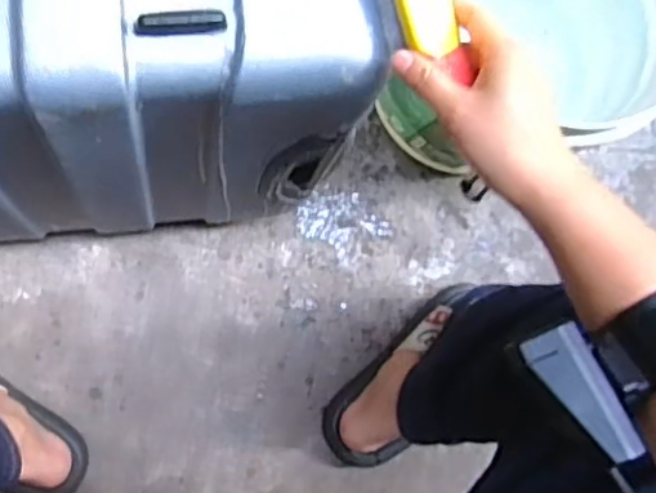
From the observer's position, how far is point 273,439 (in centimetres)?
84.5

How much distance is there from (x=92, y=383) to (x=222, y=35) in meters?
0.512

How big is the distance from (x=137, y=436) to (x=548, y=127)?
584mm

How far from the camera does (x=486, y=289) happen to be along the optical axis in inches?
31.81

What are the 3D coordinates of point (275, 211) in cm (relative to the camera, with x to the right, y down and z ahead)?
(-6.0, -3.9, 77.2)

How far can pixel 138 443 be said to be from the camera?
80.1 cm

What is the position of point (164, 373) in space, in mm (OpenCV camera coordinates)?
(-190, 145, 815)

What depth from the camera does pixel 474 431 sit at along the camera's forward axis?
69.3 centimetres

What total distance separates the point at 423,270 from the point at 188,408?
0.325 metres

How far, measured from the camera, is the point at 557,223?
1.280ft

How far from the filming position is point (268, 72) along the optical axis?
1.425 feet

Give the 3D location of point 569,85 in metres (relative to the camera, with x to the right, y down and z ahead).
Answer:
(0.276, -0.191, 0.893)

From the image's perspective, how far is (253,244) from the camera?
0.859 metres

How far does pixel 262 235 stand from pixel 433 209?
0.710 ft

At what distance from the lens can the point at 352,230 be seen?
0.890m

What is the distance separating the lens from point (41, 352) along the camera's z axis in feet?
2.585
